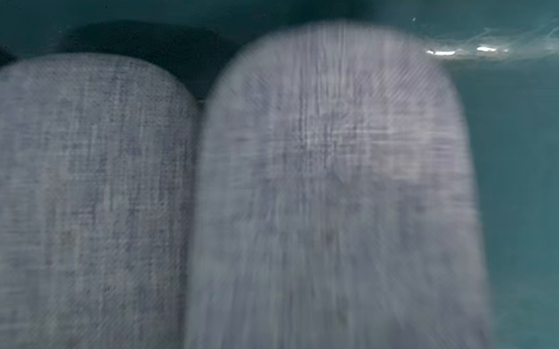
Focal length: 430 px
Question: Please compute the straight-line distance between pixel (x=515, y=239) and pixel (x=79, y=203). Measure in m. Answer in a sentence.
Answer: The 3D distance between pixel (x=515, y=239) and pixel (x=79, y=203) comes to 0.117 m.

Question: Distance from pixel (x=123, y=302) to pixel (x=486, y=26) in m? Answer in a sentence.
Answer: A straight line from pixel (x=486, y=26) to pixel (x=123, y=302) would be 0.111 m long.

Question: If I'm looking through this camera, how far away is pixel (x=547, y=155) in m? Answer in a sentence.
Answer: The range from the camera to pixel (x=547, y=155) is 0.121 m.

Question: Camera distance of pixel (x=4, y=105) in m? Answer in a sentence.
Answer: The camera is separated from pixel (x=4, y=105) by 0.113 m.

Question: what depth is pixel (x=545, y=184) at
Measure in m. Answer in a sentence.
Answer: In this image, the depth of pixel (x=545, y=184) is roughly 0.121 m.

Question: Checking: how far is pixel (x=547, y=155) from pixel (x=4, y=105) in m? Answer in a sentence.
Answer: In the real scene, pixel (x=547, y=155) and pixel (x=4, y=105) are separated by 0.147 m, point to point.

